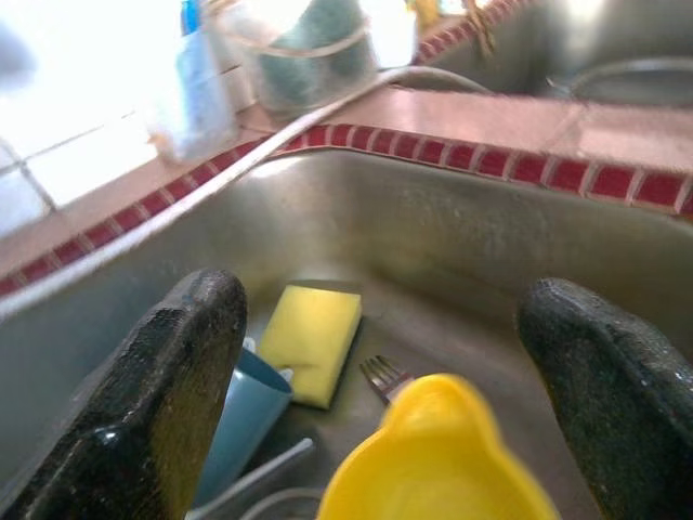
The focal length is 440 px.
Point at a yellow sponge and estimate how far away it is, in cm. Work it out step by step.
Location: (314, 322)
Edges: (268, 327), (345, 354)
Apparent size = √((345 − 268)² + (354 − 327)²) = 82 px
Actual size ≈ 6.7 cm
Depth = focal length × actual size ÷ apparent size = 440 × 6.7 ÷ 82 = 36.0 cm
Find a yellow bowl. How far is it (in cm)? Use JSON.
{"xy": [436, 460], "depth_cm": 21.9}
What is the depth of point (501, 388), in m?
0.296
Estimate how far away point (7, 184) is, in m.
0.296
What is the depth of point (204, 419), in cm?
7.8
